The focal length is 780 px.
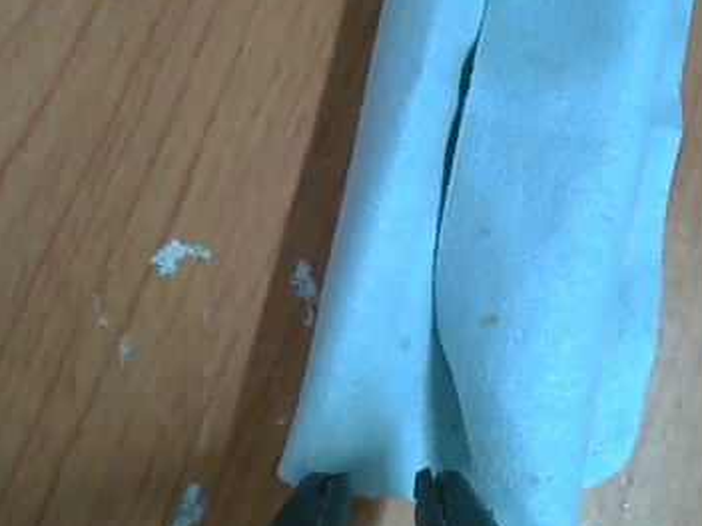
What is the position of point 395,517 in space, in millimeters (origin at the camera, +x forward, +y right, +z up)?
(108, 6, -35)

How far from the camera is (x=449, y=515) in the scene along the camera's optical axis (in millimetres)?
80

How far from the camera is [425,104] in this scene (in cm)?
9.9

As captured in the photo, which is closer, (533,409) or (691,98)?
(533,409)

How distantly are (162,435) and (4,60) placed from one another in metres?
0.053

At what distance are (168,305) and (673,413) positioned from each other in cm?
7.6

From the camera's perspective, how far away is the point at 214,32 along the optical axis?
10.6 cm

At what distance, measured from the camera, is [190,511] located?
0.339ft

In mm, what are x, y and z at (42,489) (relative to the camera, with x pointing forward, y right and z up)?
(100, -39, -28)

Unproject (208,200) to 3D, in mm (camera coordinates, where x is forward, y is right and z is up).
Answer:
(105, -19, 9)

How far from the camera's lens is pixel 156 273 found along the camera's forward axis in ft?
0.340

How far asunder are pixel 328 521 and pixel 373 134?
4.7cm

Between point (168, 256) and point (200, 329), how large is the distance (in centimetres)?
1.1

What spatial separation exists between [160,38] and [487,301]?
5.6cm

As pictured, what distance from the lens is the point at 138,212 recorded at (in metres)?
0.103

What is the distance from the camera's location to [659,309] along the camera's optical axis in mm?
114

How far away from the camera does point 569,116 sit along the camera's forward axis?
100 mm

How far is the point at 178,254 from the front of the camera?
104mm
